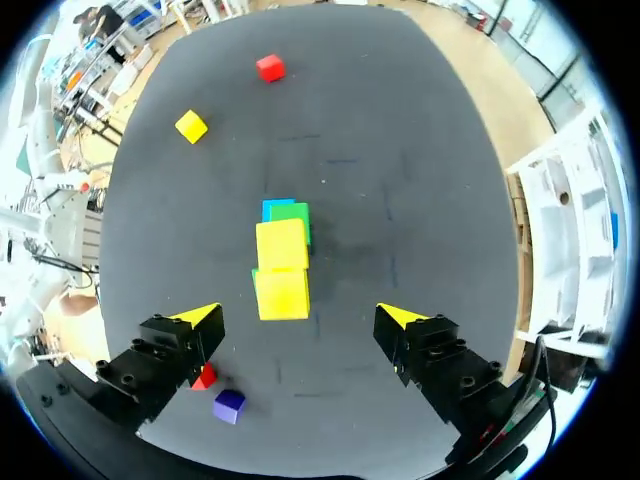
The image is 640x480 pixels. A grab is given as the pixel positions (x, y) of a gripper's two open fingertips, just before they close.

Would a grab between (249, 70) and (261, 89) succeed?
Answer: No

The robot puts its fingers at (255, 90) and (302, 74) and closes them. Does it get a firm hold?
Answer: No

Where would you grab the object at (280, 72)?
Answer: [[255, 79], [286, 65]]

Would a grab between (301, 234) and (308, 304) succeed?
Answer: No

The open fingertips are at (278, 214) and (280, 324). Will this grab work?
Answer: Yes

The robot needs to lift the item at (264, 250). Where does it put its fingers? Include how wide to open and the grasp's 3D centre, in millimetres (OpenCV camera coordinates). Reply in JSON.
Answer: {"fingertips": [[252, 271], [327, 267]], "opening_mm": 57, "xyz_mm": [-13, 27, 155]}

